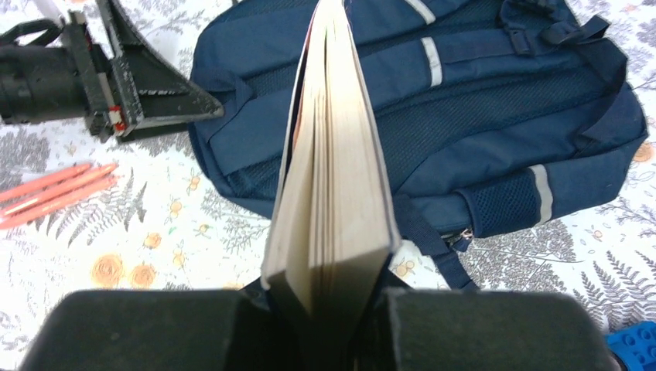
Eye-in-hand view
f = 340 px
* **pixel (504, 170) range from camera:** 31.3 cm.
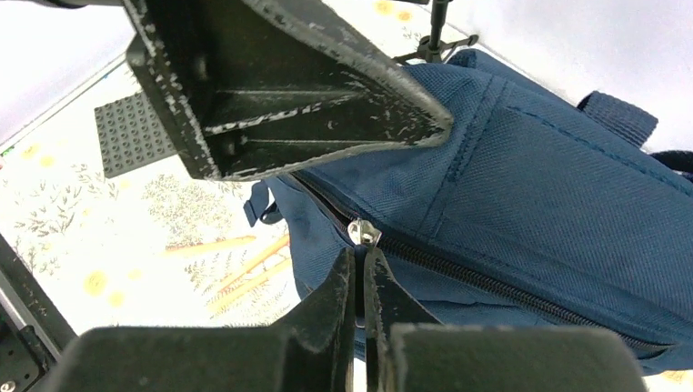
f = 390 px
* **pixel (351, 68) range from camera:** 11.2 cm.
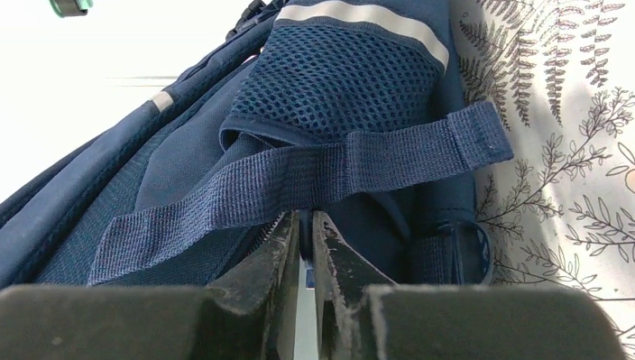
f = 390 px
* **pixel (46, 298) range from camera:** 3.4 cm.
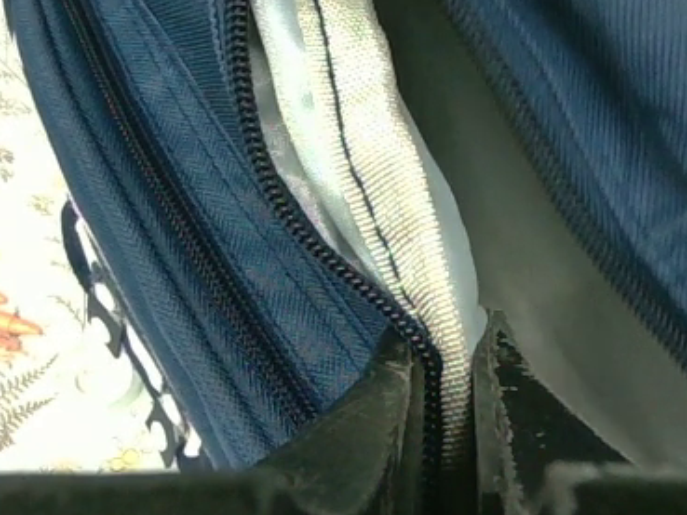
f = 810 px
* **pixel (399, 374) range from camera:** 10.7 cm.
